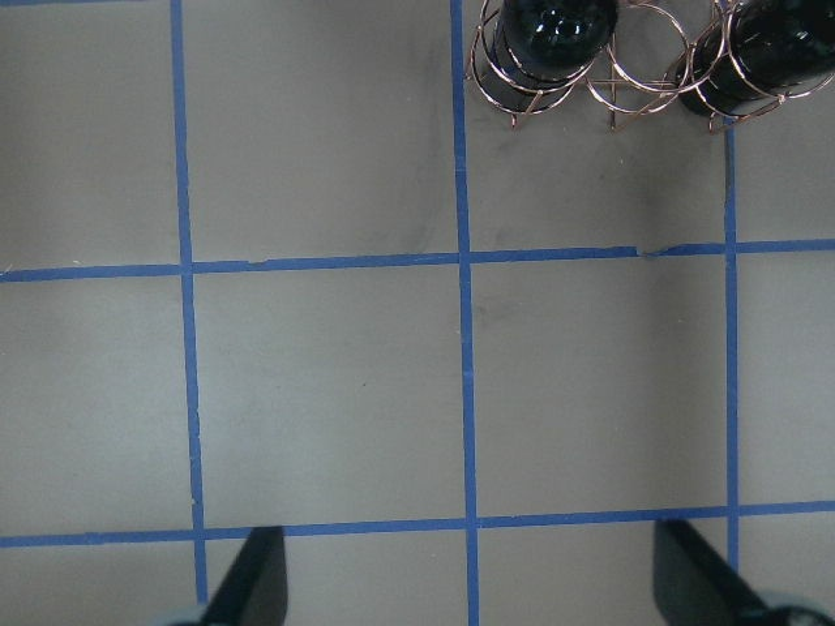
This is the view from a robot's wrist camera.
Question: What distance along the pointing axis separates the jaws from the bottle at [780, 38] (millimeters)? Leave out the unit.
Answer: 235

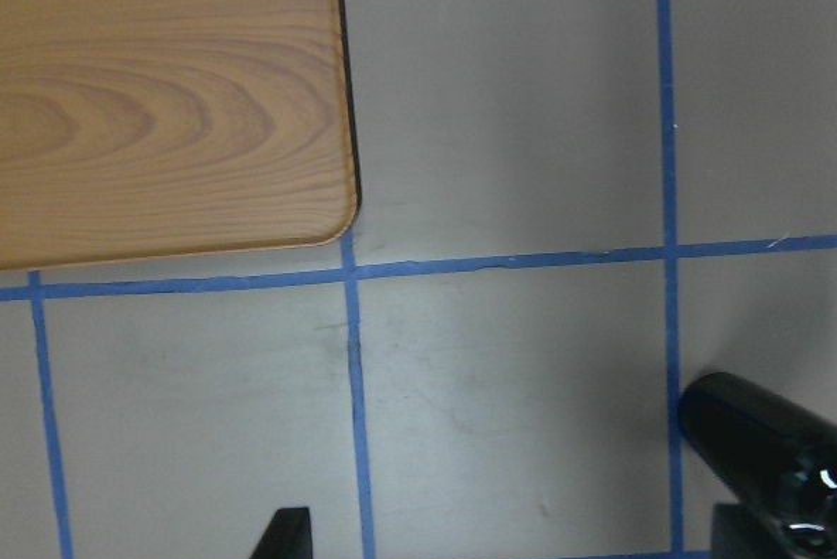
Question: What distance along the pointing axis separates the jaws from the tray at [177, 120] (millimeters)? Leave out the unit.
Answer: 342

